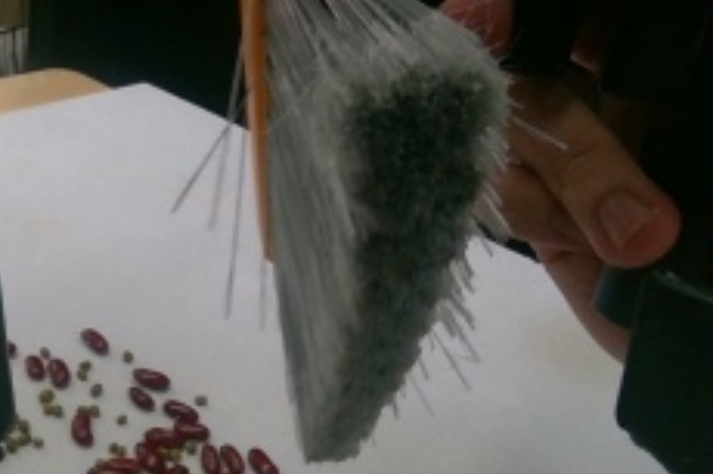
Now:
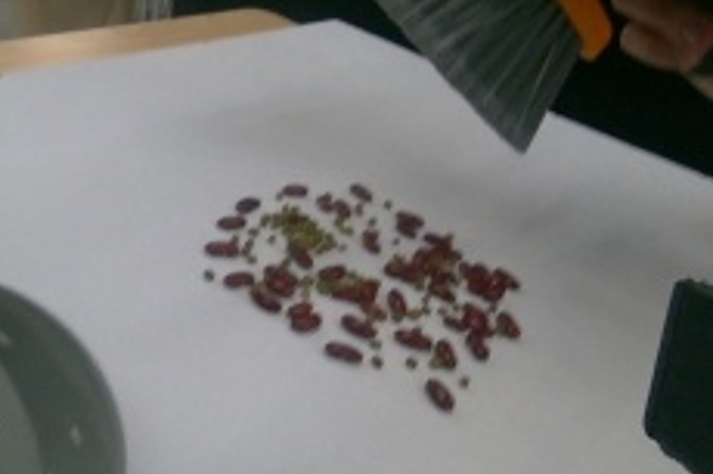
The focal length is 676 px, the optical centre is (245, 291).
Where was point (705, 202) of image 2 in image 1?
[535, 302]
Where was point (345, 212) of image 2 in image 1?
[63, 378]
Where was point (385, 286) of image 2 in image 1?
out of view
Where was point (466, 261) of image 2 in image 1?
[213, 443]
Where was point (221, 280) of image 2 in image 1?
out of view
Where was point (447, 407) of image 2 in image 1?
out of view
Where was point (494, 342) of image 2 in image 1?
out of view
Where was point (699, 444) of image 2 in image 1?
on the gripper
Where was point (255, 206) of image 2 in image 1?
out of view
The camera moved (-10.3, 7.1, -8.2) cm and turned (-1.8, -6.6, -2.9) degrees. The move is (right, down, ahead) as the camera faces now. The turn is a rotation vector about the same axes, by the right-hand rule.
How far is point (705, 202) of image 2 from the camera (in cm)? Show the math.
In image 1: (535, 302)
Lens distortion: small
With the camera's turn undone = (535, 302) rotated by (1.8, 6.6, 2.9) degrees = (632, 298)
Disparity in y = 298 - 202 = 96 px
Pixels from centre = 298 - 291 = 7 px
Depth = (focal length × move down - pixels from centre × move ahead) / disparity = (676 × 7.1 - 7 × (-8.2)) / 96 = (4799.6 - (-57.4)) / 96 = 4857 / 96 = 50.6 cm
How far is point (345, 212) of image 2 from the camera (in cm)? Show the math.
In image 1: (63, 378)
Lens distortion: small
With the camera's turn undone = (63, 378) rotated by (1.8, 6.6, 2.9) degrees = (141, 348)
Disparity in x = 141 - 345 = -204 px
Pixels from centre = 141 - 245 = -104 px
Depth = (focal length × move right - pixels from centre × move ahead) / disparity = (676 × (-10.3) - (-104) × (-8.2)) / (-204) = (-6962.8 - 852.8) / (-204) = -7815.6 / (-204) = 38.3 cm
